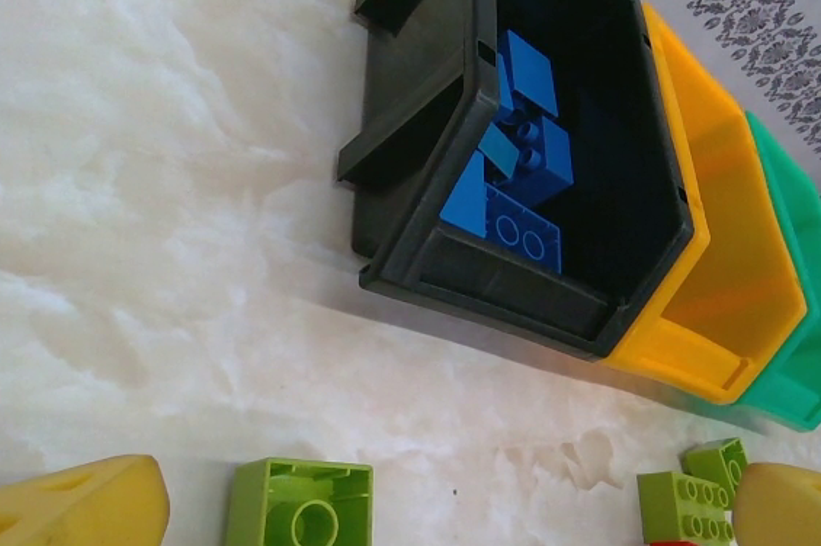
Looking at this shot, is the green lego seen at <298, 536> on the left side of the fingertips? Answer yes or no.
yes
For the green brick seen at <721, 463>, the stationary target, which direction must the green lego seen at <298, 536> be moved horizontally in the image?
right
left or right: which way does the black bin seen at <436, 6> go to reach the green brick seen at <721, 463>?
right
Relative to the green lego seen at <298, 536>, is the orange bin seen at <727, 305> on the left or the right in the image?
right
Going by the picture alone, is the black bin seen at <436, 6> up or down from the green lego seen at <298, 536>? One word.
up
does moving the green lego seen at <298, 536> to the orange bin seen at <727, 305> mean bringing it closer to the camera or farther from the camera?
farther
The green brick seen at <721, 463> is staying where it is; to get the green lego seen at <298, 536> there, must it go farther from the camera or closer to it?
farther
